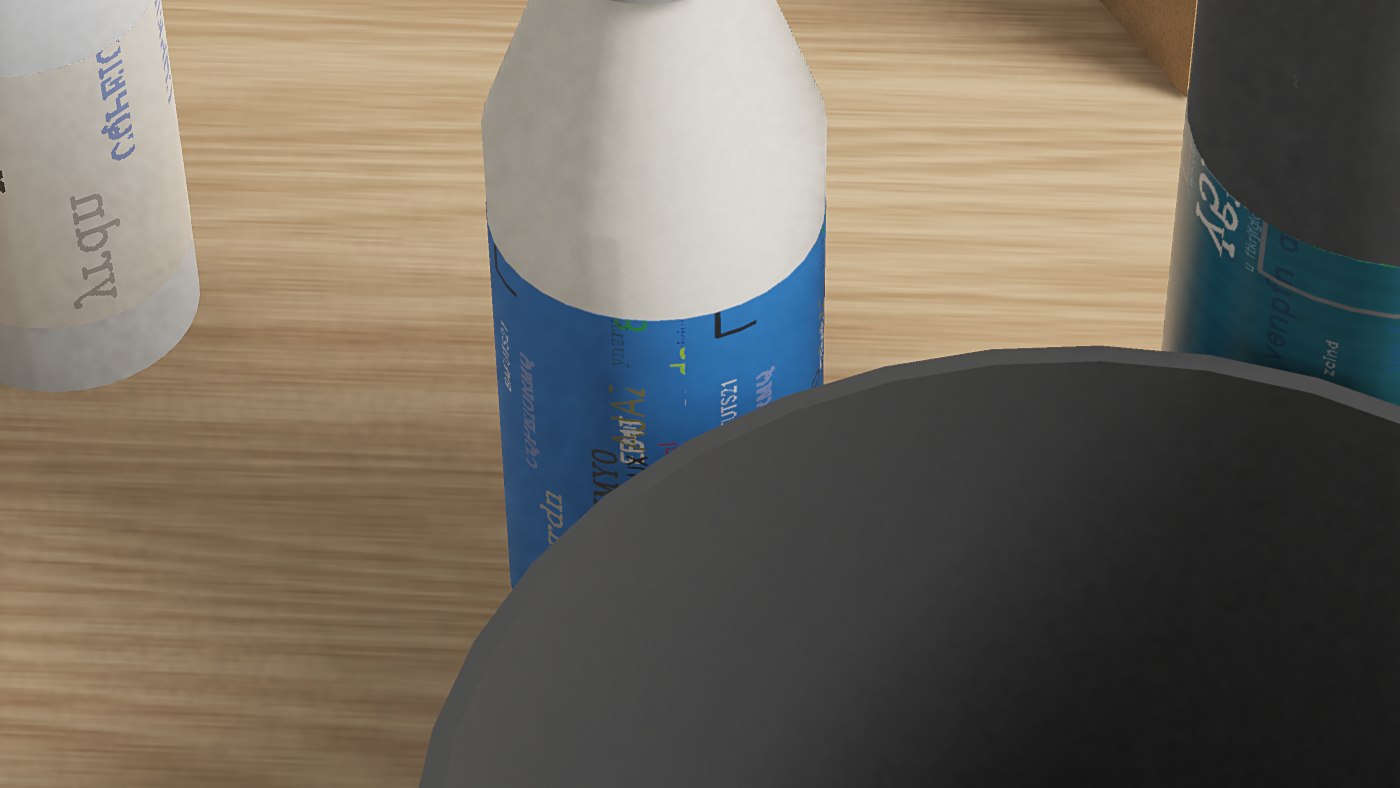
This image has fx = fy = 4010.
**Question:** How far off is the spot at pixel [591, 603] from the spot at pixel [1081, 2]?
a) 24.9 cm
b) 53.3 cm
**Answer:** a

**Question:** what depth is the spot at pixel [591, 603] at
a) 115.5 cm
b) 52.6 cm
c) 23.9 cm
d) 253.7 cm
**Answer:** b

**Question:** Please give distance of the spot at pixel [6, 360] from the spot at pixel [1165, 522].
a) 21.2 cm
b) 34.4 cm
c) 13.0 cm
d) 8.0 cm
**Answer:** a

**Question:** For the spot at pixel [6, 360] and the spot at pixel [1129, 358], whose distance to the camera is larger?
a) the spot at pixel [1129, 358]
b) the spot at pixel [6, 360]
**Answer:** b

**Question:** Say the depth of the spot at pixel [892, 463].
a) 36.3 cm
b) 54.7 cm
**Answer:** b

